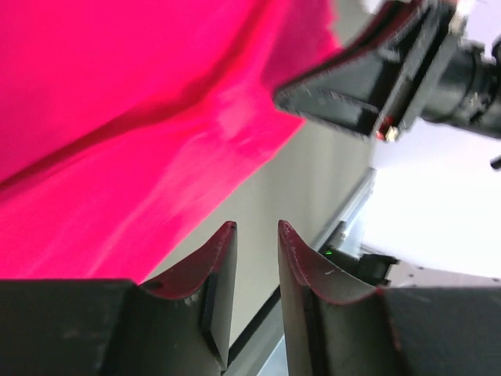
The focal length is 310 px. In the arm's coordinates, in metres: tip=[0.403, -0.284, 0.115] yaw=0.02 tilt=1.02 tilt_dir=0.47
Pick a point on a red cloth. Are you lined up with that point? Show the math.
Red cloth: pixel (138, 115)
Going straight down, the gripper lands at: (144, 182)
Offset right in the image ≈ 0.005 m
Offset up in the image ≈ 0.042 m
Image right, in the arm's axes = (cos(yaw), sin(yaw)) = (cos(0.02), sin(0.02)) = (1.000, 0.020)
Image up, in the arm's axes = (-sin(yaw), cos(yaw)) = (-0.020, 1.000)
Move = offset right × image right + offset up × image up = 0.005 × (1.000, 0.020) + 0.042 × (-0.020, 1.000) = (0.004, 0.042) m
Target = tip + move = (0.403, -0.284) + (0.004, 0.042) = (0.407, -0.242) m
Length of the move = √(0.004² + 0.042²) = 0.042 m
Lined up (within 0.02 m)? 0.042 ≥ 0.02, so no
